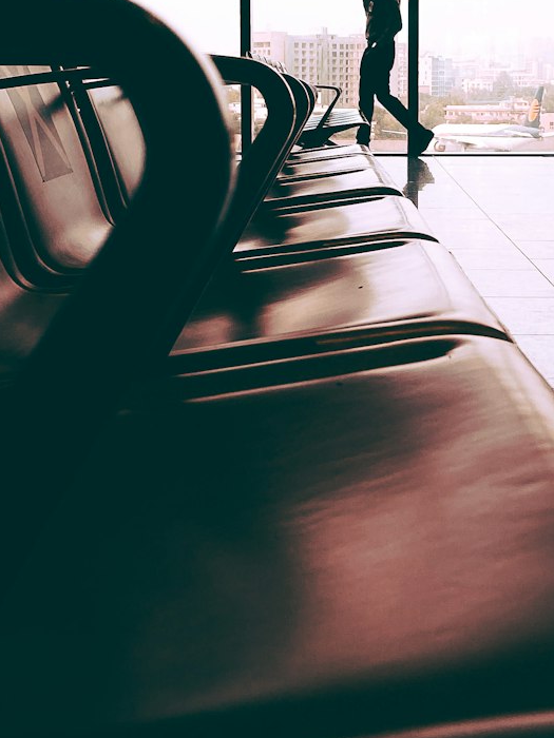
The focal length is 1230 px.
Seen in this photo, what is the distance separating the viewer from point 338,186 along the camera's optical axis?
261cm

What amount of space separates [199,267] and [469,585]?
0.74 feet

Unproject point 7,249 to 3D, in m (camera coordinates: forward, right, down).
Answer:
(1.45, -0.32, -0.14)

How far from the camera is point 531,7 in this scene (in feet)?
30.3

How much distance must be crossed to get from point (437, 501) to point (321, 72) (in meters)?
8.16

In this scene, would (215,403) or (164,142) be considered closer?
(164,142)

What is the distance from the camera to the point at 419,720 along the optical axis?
18.2 inches

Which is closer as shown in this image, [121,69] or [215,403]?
[121,69]

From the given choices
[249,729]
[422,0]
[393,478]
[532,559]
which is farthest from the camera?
[422,0]

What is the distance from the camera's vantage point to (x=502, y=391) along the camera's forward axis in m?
0.84

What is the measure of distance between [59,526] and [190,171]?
332 millimetres

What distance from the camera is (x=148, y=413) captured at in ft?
2.87

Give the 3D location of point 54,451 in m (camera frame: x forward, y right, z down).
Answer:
(0.42, -0.08, 0.03)

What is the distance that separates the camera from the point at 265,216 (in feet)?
7.38

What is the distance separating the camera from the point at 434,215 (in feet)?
18.8

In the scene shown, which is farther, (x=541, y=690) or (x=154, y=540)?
(x=154, y=540)

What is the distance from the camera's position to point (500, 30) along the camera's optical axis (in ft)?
30.4

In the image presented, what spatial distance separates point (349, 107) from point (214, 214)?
8.76 m

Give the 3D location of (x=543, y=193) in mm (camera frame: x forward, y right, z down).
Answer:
(6888, 1515, -996)

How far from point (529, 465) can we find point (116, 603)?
0.25 m

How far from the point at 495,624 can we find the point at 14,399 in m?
0.22

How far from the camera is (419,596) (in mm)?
549

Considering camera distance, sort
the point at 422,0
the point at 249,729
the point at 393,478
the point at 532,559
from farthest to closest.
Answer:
the point at 422,0, the point at 393,478, the point at 532,559, the point at 249,729
